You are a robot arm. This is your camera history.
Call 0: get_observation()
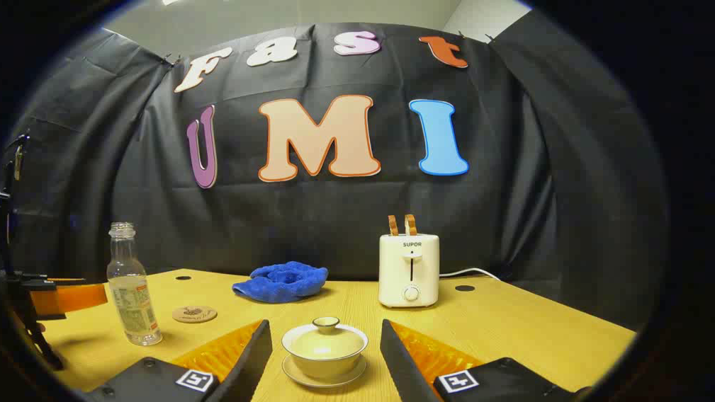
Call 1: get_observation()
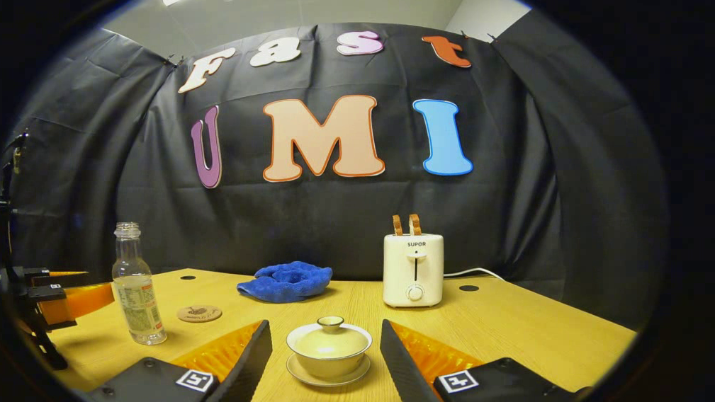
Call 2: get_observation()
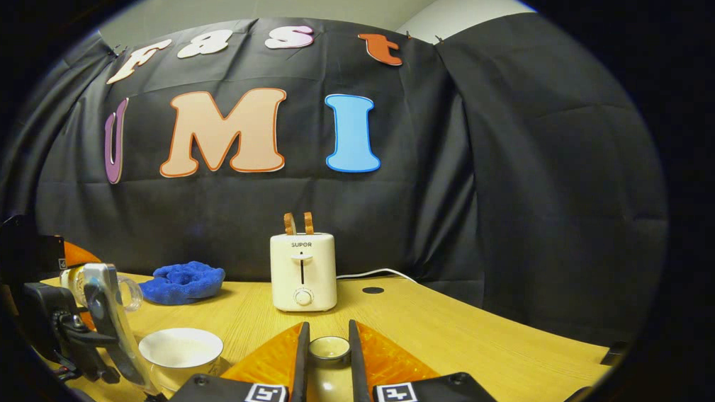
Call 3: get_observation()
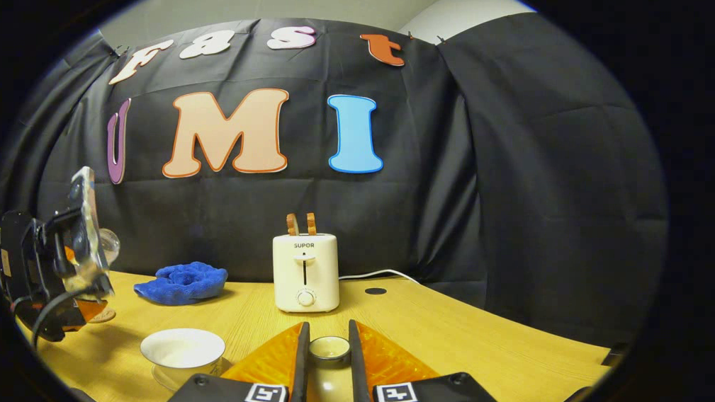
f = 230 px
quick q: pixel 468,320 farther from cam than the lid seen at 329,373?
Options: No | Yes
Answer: Yes
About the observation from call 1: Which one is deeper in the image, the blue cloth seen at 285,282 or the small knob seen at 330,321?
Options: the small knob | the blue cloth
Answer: the blue cloth
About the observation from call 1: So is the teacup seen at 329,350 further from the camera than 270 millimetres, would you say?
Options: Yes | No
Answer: No
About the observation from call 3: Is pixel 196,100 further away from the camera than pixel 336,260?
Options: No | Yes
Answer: Yes
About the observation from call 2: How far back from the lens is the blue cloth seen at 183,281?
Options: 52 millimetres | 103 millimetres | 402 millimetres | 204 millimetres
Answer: 402 millimetres
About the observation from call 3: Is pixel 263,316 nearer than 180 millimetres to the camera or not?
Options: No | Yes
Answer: No
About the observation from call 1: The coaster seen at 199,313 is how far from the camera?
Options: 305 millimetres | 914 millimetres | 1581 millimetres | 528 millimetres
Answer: 305 millimetres
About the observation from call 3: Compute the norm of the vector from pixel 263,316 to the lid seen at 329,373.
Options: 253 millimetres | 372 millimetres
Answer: 372 millimetres
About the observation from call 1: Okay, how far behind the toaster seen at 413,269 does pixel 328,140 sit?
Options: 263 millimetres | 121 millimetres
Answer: 263 millimetres
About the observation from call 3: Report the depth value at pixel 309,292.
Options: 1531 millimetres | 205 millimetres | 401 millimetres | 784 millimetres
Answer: 401 millimetres
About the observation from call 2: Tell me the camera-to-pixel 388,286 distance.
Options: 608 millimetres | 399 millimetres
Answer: 608 millimetres
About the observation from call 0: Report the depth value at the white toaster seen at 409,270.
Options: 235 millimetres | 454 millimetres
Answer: 454 millimetres
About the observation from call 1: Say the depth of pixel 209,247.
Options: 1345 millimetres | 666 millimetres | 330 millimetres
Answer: 666 millimetres
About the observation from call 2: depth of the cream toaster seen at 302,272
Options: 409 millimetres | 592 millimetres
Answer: 409 millimetres
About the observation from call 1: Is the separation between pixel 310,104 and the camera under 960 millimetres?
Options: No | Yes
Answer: Yes
